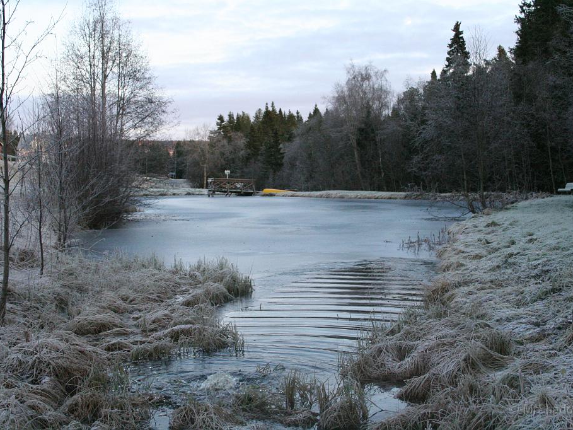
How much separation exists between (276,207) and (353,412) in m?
26.5

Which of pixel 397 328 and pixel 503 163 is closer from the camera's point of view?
pixel 397 328

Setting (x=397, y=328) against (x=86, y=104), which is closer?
(x=397, y=328)

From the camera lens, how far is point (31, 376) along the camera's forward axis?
13.6ft

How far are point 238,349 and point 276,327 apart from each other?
89cm

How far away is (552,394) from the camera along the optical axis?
3277 mm

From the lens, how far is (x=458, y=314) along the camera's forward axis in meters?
5.27

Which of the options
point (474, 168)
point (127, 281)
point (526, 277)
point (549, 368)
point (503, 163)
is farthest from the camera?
point (503, 163)

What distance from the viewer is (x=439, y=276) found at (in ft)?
25.3

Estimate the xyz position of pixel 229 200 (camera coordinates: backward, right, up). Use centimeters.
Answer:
(-4097, -434, 113)

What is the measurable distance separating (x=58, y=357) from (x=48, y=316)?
1371mm

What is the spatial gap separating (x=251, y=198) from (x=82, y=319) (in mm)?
37797

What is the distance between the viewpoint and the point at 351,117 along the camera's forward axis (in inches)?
1881

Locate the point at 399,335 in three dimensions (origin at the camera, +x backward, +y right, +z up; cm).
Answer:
(-495, 105, -112)

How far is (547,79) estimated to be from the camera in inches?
1009

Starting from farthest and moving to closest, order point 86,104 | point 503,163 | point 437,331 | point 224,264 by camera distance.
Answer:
point 503,163 > point 86,104 > point 224,264 > point 437,331

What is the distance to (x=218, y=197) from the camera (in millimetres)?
47947

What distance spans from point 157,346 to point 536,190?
28.8 metres

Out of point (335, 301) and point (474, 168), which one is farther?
point (474, 168)

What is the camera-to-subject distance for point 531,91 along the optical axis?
1176 inches

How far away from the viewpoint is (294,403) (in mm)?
3914

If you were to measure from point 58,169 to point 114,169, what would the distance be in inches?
317

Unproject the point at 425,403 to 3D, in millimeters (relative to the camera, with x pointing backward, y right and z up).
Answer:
(-3674, 958, -1298)
